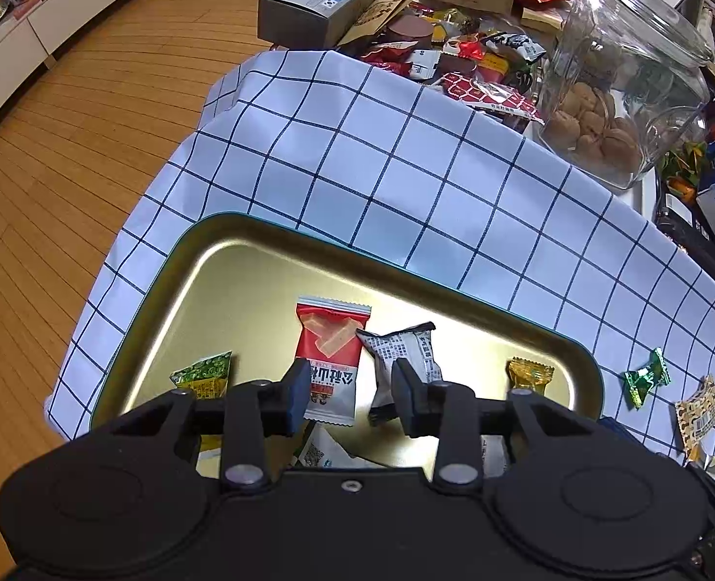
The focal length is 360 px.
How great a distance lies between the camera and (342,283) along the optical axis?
24.7 centimetres

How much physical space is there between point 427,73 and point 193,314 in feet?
0.91

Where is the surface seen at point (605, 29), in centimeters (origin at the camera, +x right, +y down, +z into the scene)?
(17.8, -18.4, 16.1)

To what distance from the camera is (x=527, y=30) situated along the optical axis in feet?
1.07

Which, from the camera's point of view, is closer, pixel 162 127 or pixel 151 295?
pixel 151 295

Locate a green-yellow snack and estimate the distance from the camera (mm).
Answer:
(202, 376), 202 mm

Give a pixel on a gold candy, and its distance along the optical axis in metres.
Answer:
(529, 376), 0.217 metres

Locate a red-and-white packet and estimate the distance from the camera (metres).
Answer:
(331, 354), 0.223 metres

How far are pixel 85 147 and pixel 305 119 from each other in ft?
2.74

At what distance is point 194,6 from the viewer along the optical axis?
933 mm

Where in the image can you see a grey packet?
[415, 351]

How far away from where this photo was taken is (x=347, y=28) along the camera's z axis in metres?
0.29

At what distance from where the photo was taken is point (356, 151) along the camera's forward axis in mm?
235

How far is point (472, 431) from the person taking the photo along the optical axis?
0.07 meters

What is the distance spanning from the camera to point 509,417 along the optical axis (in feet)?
0.29

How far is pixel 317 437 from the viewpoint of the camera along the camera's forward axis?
19.0 centimetres

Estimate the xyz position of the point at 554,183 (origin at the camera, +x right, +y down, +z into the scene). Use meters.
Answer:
(0.144, -0.077, 0.229)

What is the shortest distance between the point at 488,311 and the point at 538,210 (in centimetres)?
9.0

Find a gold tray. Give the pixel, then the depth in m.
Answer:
(232, 256), 0.255 m

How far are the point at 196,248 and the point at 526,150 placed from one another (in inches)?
9.81

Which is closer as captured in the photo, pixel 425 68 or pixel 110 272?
pixel 110 272
